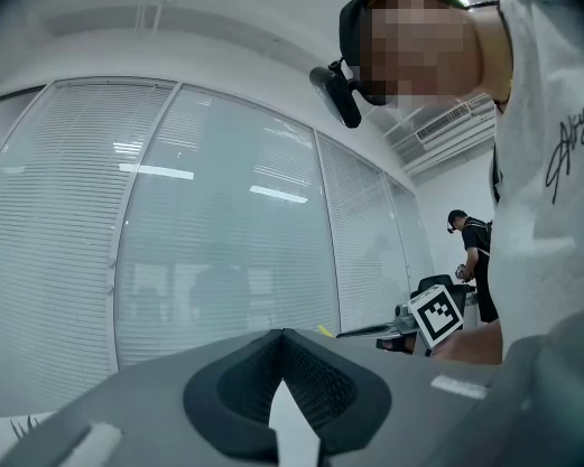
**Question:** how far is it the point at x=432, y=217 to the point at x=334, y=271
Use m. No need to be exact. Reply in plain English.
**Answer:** From the point at x=432, y=217 to the point at x=334, y=271 it is 2.5 meters.

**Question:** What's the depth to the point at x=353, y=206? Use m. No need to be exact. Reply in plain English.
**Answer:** The point at x=353, y=206 has a depth from the camera of 1.3 meters.

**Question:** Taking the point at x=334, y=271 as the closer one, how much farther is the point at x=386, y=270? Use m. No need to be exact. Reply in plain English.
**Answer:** Measured from the camera, the point at x=386, y=270 sits behind the point at x=334, y=271 by 0.3 meters.

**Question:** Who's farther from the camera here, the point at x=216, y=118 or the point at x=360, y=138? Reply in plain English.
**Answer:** Looking at the point at x=216, y=118 and the point at x=360, y=138, the one further back is the point at x=360, y=138.

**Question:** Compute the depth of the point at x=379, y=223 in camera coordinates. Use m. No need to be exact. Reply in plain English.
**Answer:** The point at x=379, y=223 sits 1.5 meters from the camera.

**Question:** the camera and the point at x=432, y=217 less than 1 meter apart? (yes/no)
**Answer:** no

